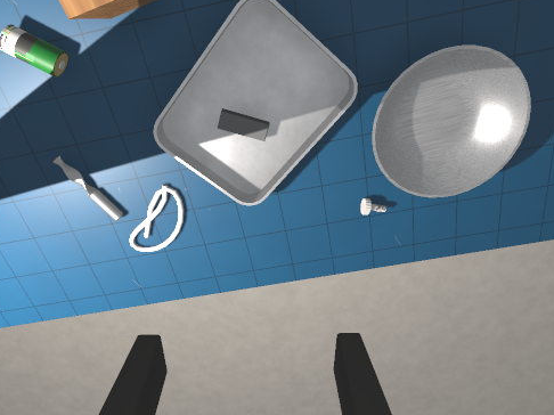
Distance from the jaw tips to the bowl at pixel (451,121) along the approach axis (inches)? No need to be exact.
Approximately 12 in.
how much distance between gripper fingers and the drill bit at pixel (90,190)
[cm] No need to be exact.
I estimate 37 cm.
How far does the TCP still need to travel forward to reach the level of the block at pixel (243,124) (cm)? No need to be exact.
Around 29 cm forward.
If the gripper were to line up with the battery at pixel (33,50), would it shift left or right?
The battery at pixel (33,50)? left.
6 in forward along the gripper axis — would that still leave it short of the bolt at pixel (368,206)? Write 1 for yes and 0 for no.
1
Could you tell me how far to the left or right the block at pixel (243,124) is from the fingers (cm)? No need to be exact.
2 cm to the left, approximately.
